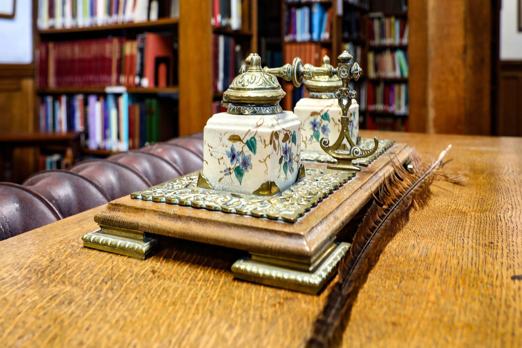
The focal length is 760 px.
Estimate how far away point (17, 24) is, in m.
3.51
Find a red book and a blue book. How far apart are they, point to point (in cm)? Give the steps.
Red book: at (158, 60), depth ≈ 312.6 cm
Blue book: at (124, 122), depth ≈ 324.1 cm
Difference in the image plane ≈ 29.6 cm
Depth difference = 324.1 - 312.6 = 11.5 cm
Total distance = √(difference in the image plane² + depth difference²) = √(29.6² + 11.5²) = 31.8 cm
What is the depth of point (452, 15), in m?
2.55
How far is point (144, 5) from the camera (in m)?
3.10
